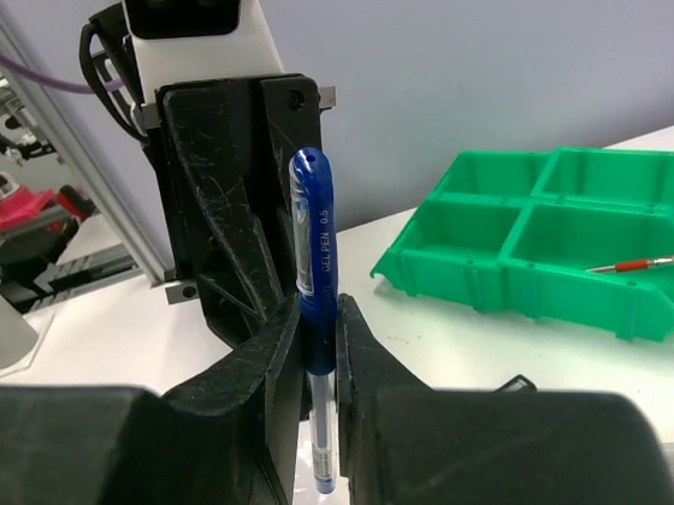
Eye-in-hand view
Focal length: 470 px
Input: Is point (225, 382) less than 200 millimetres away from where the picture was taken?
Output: yes
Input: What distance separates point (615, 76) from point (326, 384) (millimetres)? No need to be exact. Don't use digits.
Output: seven hundred ninety-nine millimetres
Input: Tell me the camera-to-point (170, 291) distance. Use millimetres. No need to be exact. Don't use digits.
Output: two hundred eleven millimetres
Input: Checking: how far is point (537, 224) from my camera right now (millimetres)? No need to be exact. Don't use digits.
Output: five hundred forty-five millimetres
